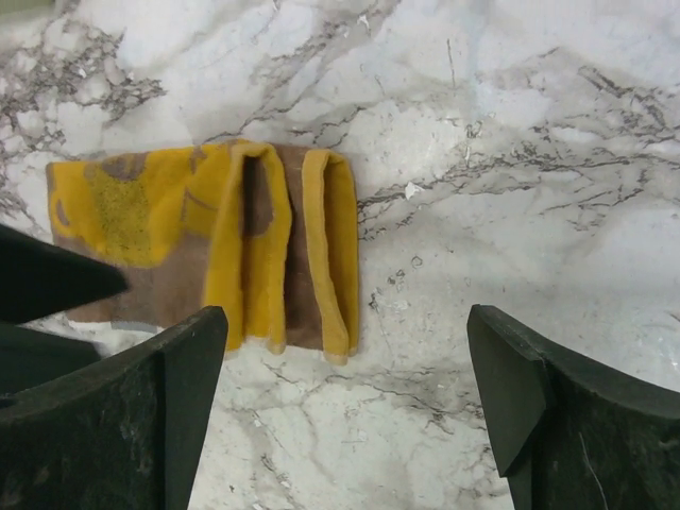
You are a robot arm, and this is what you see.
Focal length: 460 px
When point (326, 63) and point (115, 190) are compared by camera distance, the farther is point (115, 190).
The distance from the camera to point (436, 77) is 22 cm.
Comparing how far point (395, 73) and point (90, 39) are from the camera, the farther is point (90, 39).
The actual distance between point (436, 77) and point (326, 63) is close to 6 cm.
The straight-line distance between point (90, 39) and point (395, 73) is 25 cm.
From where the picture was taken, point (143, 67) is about 32 cm away.
